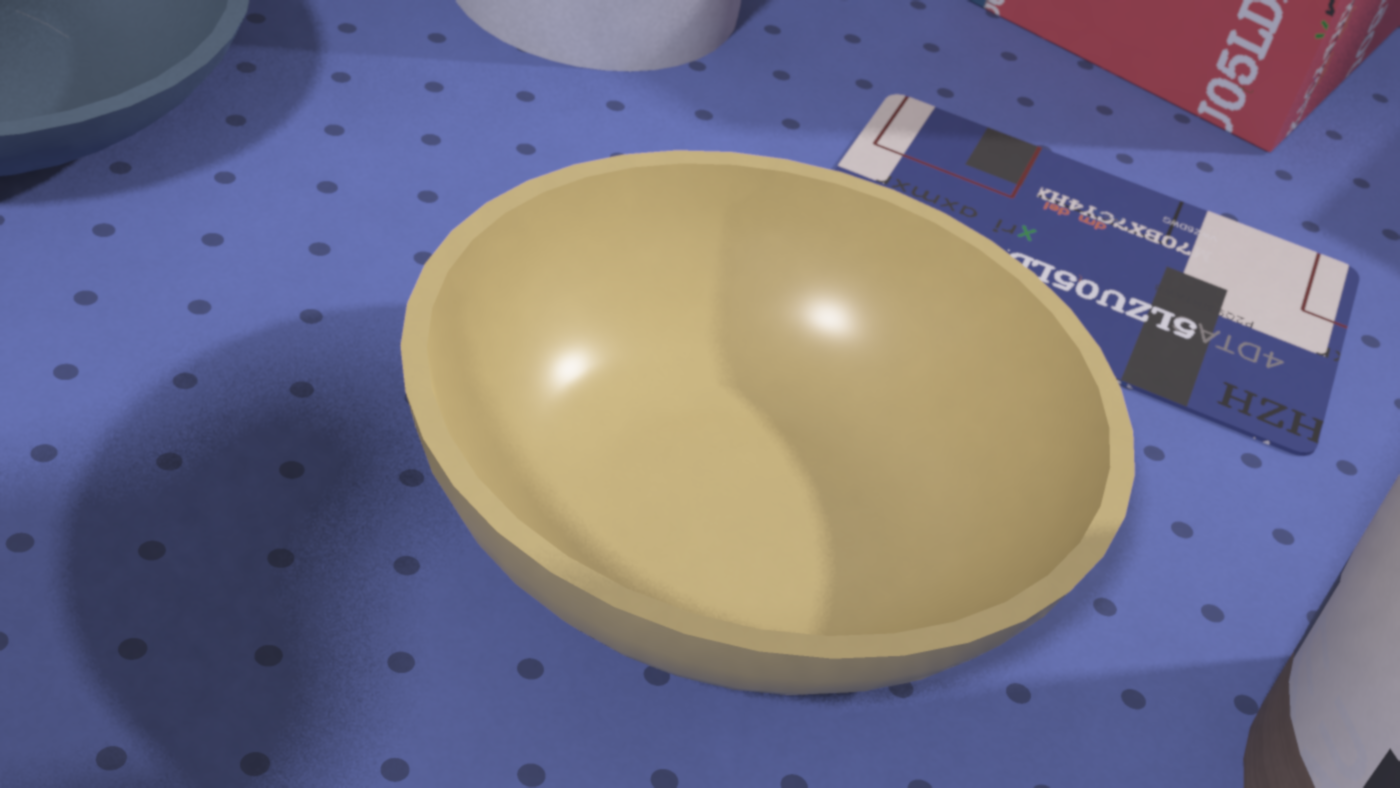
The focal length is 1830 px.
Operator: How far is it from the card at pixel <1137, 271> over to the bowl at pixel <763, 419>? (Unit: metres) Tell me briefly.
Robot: Roughly 0.081m in a straight line.
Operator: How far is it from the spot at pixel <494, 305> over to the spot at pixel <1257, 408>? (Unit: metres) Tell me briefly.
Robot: Roughly 0.118m in a straight line.
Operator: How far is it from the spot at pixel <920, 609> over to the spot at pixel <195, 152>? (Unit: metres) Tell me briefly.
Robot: Roughly 0.133m in a straight line.
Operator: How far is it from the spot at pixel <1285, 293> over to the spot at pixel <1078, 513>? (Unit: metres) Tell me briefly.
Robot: Roughly 0.099m in a straight line.
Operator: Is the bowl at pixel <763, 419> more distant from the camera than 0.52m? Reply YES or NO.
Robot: NO
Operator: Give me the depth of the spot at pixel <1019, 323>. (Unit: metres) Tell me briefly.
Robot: Roughly 0.243m.
